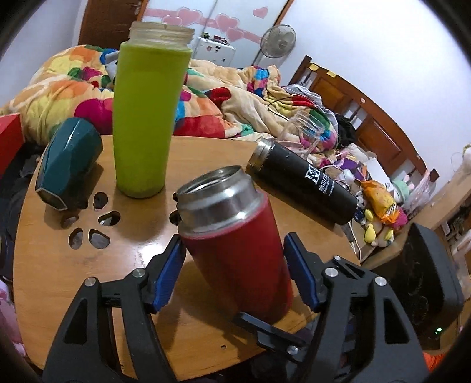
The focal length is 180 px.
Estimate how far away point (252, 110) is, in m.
0.605
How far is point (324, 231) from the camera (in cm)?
28.5
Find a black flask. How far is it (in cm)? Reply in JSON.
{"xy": [306, 182], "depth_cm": 26.5}
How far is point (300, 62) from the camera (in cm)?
137.9
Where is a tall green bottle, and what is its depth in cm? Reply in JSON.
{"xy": [147, 117], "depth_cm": 12.4}
